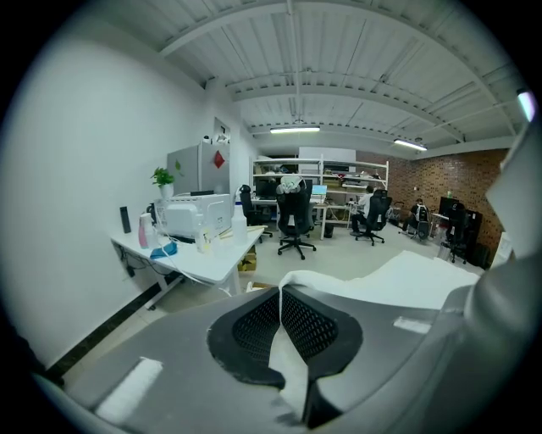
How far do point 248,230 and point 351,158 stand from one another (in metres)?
5.862

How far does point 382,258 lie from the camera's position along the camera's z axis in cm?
172.7

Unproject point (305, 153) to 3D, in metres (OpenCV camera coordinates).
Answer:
(1.332, -2.831, 5.020)

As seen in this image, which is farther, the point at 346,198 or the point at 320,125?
the point at 346,198

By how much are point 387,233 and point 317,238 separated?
219.8cm

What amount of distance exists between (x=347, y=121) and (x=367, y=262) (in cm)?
336.3

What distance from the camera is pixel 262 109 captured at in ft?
7.844

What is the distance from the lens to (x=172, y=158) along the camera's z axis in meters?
1.079

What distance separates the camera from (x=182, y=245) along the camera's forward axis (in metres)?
0.611

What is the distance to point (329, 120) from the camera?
2.695 metres

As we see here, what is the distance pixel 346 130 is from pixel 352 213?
229.8 centimetres

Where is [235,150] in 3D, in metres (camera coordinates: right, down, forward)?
(-0.748, -1.327, 2.200)

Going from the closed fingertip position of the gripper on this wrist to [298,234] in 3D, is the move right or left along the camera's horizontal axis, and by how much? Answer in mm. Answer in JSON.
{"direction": "right", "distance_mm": 346}

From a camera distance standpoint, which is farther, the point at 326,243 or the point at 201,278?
the point at 326,243

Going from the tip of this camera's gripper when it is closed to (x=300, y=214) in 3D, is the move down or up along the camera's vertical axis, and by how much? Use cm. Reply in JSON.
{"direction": "up", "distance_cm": 13.7}

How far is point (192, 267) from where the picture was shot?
437 mm

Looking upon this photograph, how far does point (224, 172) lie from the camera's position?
4.601ft

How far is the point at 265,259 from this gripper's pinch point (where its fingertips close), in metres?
1.868

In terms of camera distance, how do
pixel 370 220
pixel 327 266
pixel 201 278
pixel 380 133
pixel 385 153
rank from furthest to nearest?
pixel 385 153
pixel 380 133
pixel 370 220
pixel 327 266
pixel 201 278

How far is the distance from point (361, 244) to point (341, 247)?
50.4 centimetres

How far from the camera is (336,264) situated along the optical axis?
173.2cm

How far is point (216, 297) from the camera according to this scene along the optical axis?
1.122m

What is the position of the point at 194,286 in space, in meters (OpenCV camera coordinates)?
(-0.905, 0.763, 1.210)

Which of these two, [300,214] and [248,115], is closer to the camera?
[300,214]

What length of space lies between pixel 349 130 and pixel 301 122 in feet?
5.406

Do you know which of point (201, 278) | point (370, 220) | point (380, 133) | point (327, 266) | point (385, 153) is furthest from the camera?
point (385, 153)

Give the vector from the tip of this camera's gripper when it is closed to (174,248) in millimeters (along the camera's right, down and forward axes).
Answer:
(-497, 88, 411)
